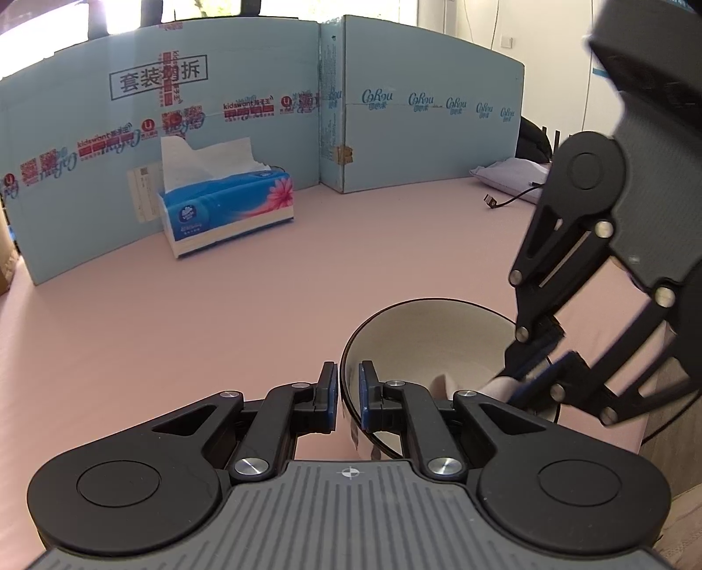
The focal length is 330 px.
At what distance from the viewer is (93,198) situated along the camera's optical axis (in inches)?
12.02

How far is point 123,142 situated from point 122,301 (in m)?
0.203

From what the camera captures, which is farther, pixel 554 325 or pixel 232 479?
pixel 554 325

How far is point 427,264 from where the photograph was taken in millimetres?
335

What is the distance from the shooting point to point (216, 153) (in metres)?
0.382

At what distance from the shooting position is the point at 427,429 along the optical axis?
7.8 cm

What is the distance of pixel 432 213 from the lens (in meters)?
0.446

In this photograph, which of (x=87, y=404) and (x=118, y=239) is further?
(x=118, y=239)

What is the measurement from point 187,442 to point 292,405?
3.9cm

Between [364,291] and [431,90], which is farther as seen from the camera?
[431,90]

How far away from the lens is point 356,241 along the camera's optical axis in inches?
14.58

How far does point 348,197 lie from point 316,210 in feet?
0.216

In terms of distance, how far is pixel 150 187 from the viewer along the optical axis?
35.4cm

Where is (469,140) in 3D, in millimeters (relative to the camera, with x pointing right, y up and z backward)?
(236, 303, -568)

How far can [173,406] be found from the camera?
0.606 ft

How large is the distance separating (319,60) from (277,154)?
16.7 cm

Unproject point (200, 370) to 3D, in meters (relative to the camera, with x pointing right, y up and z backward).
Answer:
(-0.107, -0.055, -0.212)

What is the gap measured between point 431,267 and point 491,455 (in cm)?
28.0

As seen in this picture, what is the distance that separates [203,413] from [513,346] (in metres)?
0.136

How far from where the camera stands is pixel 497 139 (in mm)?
609

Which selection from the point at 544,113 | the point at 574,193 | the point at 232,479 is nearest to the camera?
the point at 232,479

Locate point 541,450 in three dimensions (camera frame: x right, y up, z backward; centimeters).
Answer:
(4.3, -3.5, -5.8)

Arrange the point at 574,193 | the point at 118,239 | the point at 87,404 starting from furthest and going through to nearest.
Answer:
1. the point at 118,239
2. the point at 87,404
3. the point at 574,193
